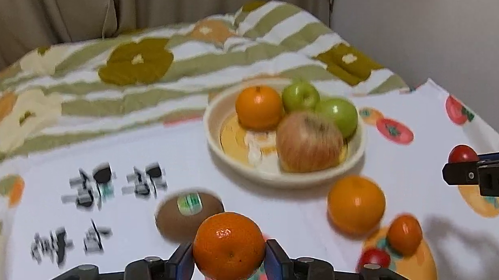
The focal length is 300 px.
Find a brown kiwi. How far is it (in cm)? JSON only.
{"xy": [183, 212], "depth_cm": 26.8}
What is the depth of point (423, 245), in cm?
26.9
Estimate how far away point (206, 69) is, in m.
0.846
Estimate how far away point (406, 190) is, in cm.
32.1
